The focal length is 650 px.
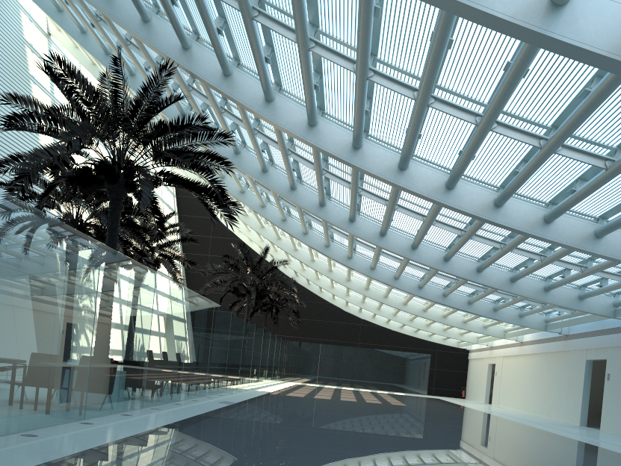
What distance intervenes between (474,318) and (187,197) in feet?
78.4

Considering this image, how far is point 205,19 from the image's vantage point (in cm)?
1132

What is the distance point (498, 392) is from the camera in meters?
32.8

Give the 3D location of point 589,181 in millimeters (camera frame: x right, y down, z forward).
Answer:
(4224, -747, 10265)

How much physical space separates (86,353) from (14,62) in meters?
17.3

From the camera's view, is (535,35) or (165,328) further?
(165,328)

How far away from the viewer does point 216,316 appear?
18486 millimetres

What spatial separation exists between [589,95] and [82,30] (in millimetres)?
16206

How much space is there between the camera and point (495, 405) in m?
33.0

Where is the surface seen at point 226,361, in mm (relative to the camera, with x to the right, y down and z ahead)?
(-2698, 4040, 20430)

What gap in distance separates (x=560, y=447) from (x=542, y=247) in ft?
15.6

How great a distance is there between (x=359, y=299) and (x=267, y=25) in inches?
1076

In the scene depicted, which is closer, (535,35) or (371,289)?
(535,35)

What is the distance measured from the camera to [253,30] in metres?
10.6

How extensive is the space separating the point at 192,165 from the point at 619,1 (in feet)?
28.0

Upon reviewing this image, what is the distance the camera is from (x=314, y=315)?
4307 cm

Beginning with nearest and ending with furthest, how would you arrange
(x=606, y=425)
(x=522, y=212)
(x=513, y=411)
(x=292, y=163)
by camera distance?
(x=522, y=212) < (x=292, y=163) < (x=606, y=425) < (x=513, y=411)

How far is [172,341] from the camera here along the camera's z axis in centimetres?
1399

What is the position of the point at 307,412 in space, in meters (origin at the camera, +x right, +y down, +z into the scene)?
(-0.07, 4.47, 15.90)

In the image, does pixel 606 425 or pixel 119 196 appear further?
pixel 606 425

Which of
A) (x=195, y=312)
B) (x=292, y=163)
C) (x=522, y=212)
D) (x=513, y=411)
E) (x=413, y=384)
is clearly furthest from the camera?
(x=413, y=384)

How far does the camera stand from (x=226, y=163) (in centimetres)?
1412

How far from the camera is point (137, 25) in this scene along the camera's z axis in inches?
535
